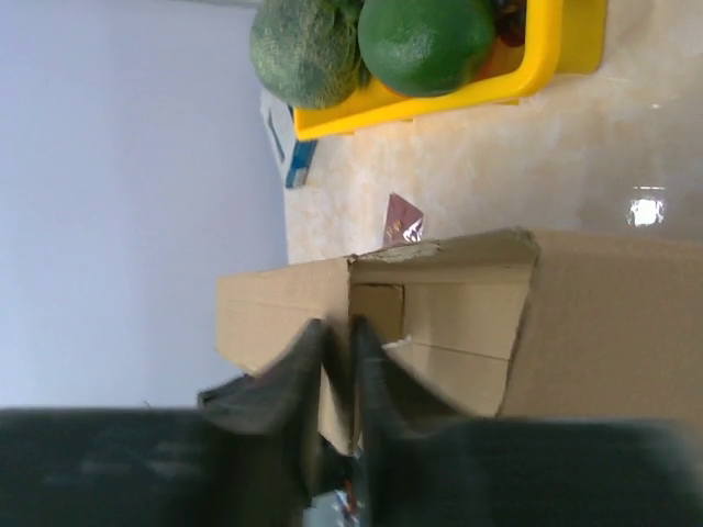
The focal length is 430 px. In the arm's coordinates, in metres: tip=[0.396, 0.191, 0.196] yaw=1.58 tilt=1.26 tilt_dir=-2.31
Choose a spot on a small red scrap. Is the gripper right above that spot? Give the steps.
Small red scrap: at (403, 220)
Where the gripper would land: (655, 284)
Offset right in the picture: about -0.244 m
Offset up in the picture: about 0.017 m
Picture right, in the arm's axes = (cos(yaw), sin(yaw)) = (cos(1.58), sin(1.58)) = (-0.009, 1.000)
Picture up, in the arm's axes = (-sin(yaw), cos(yaw)) = (-1.000, -0.009)
Move = offset right * picture right + offset up * picture up = -0.244 * (-0.009, 1.000) + 0.017 * (-1.000, -0.009) = (-0.015, -0.244) m
New position = tip + move = (0.396, 0.191) + (-0.015, -0.244) = (0.381, -0.053) m
Length of the move = sqrt((-0.015)^2 + (-0.244)^2) = 0.244 m
Lined up (within 0.02 m)? 0.244 >= 0.02, so no
